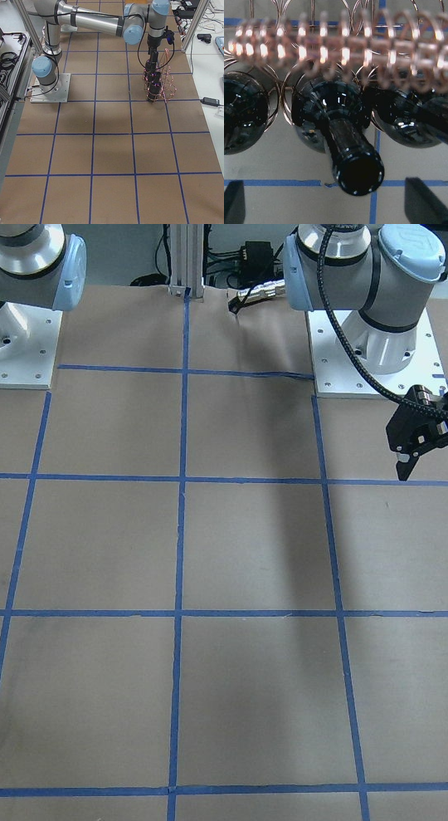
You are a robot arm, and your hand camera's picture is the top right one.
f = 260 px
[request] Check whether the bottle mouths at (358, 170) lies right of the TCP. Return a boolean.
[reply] True
